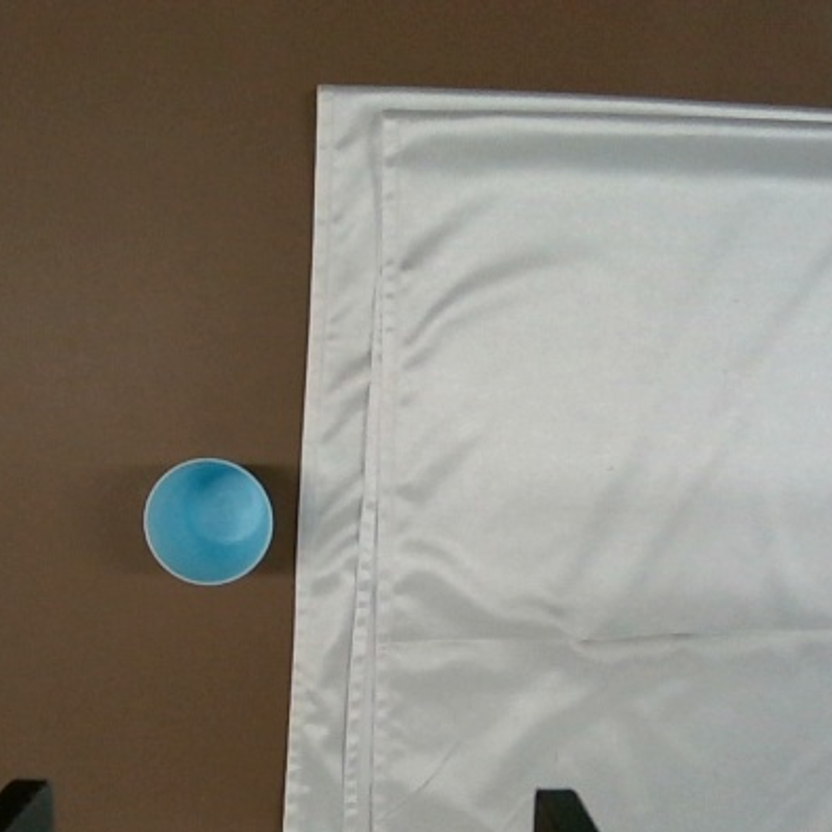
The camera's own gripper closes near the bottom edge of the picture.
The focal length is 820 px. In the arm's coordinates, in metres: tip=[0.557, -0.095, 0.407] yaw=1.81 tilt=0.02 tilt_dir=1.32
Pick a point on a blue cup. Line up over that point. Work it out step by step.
Blue cup: at (210, 520)
Going straight down, the gripper lands at: (324, 549)
Error right in the picture ≈ -0.079 m
Error up in the picture ≈ 0.021 m
Picture right, in the arm's axes = (cos(yaw), sin(yaw)) = (cos(1.81), sin(1.81)) = (-0.237, 0.972)
Picture up, in the arm's axes = (-sin(yaw), cos(yaw)) = (-0.972, -0.237)
Move = error right × picture right + error up × picture up = -0.079 × (-0.237, 0.972) + 0.021 × (-0.972, -0.237) = (-0.002, -0.082) m
Goal = tip + move = (0.557, -0.095) + (-0.002, -0.082) = (0.555, -0.177) m
Distance to move = √((-0.002)² + (-0.082)²) = 0.082 m
Lined up before the move (within 0.02 m)? 0.082 ≥ 0.02, so no
